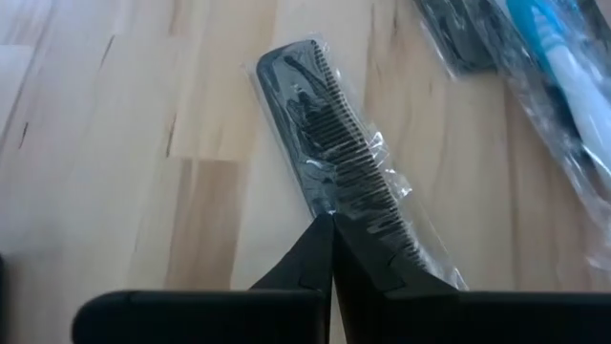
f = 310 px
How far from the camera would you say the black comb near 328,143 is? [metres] 0.117 metres
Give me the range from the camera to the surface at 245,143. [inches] 4.9 inches
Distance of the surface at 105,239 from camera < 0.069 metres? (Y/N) N
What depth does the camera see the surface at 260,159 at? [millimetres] 122 millimetres
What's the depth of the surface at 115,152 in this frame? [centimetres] 13.3 centimetres
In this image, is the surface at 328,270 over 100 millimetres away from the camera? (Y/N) N
